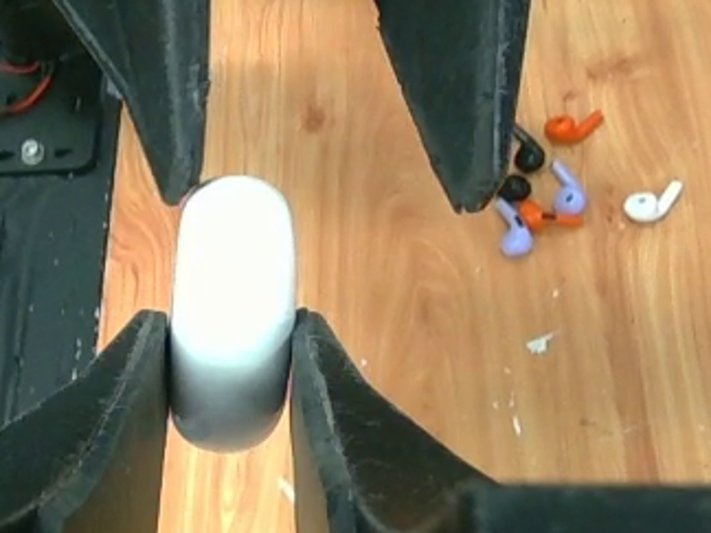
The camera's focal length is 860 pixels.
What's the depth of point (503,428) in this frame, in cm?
Point (503,428) sits about 42cm away.
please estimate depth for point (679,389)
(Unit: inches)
The camera is 17in from point (679,389).
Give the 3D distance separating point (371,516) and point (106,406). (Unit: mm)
Somewhere around 44mm.
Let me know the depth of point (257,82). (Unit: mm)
That's 497mm.
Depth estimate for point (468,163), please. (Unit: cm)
Its depth is about 17cm.
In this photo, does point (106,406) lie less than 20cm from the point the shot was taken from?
yes
